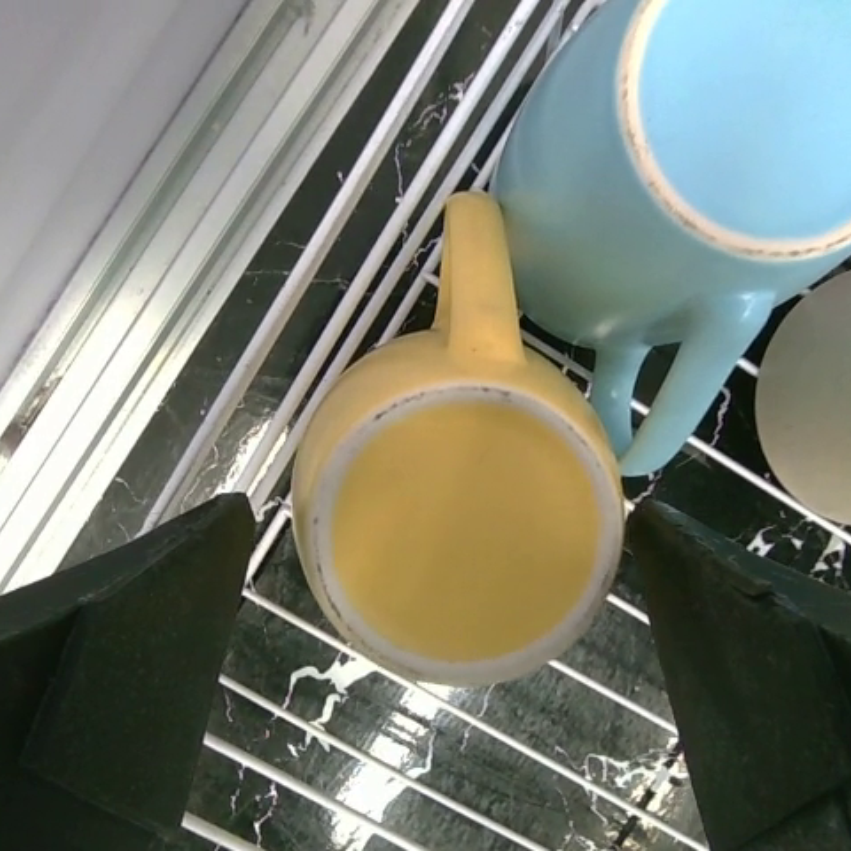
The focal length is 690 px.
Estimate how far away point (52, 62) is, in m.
0.20
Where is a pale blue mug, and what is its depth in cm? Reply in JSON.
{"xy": [706, 151], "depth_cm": 11.5}
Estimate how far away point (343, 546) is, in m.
0.12
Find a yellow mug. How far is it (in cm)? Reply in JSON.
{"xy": [458, 491], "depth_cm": 12.1}
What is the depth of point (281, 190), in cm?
23.8
